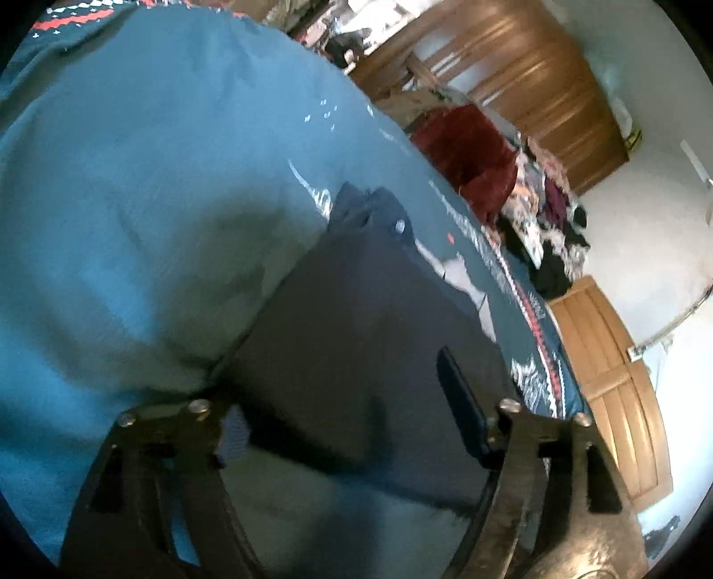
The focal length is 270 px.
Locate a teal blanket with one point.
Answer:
[147, 187]

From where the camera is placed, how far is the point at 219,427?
2.62 inches

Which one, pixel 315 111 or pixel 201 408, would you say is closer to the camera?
pixel 201 408

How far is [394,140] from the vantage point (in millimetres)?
584

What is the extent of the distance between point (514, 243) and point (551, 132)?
1.098 metres

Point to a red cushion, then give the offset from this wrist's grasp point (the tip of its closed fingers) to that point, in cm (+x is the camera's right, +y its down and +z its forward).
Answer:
[472, 156], offset (65.3, -72.8, 112.3)

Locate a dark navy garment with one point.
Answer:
(356, 338)

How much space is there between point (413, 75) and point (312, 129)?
1740 millimetres

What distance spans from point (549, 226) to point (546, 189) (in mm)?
251

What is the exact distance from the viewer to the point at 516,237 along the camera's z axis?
4.641 ft

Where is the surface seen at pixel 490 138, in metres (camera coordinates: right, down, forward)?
(0.747, -0.783, 1.176)

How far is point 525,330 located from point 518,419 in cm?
74.8

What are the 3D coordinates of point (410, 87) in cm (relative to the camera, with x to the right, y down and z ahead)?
(39.6, -130.7, 143.8)

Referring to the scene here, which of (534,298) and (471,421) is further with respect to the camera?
(534,298)

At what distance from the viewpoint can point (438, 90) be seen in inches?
51.72

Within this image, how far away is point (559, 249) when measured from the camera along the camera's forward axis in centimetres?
135.3

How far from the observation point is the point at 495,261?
2.852 ft

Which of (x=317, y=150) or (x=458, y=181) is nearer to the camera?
(x=317, y=150)

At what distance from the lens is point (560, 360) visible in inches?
30.38

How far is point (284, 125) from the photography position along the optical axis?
192 mm
